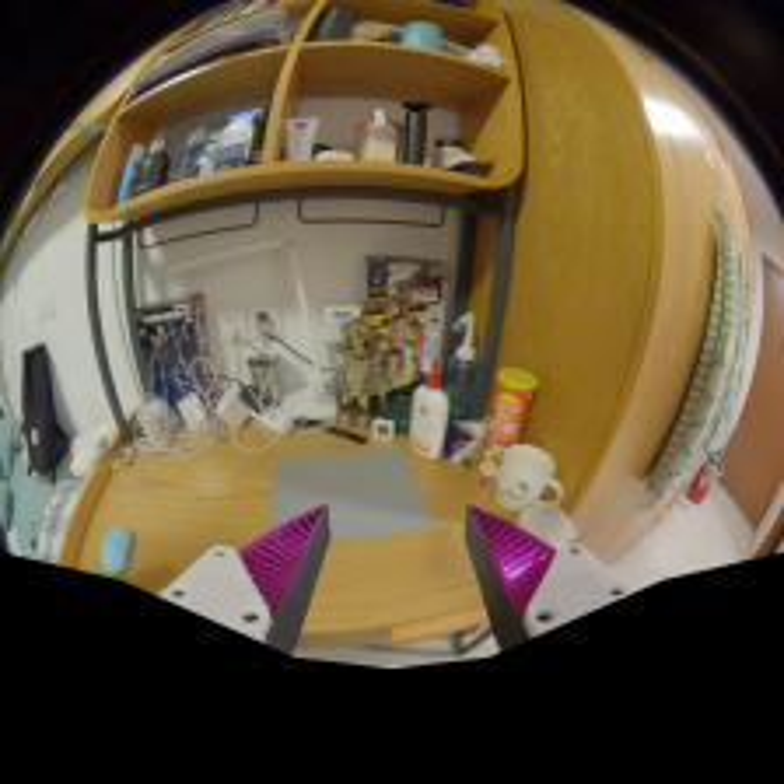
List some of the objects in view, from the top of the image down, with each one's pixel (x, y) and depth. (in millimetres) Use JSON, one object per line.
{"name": "clear spray bottle", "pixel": [463, 369], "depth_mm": 670}
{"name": "red chip can", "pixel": [516, 390], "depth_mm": 459}
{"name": "white desk lamp", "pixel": [313, 400], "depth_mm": 759}
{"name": "white power adapter", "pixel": [190, 407], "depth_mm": 626}
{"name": "white power adapter", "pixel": [232, 411], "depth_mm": 635}
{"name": "white glue bottle", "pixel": [428, 421], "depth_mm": 573}
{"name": "white mug", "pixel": [526, 470], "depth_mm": 454}
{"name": "gray mat", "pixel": [365, 495], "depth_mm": 517}

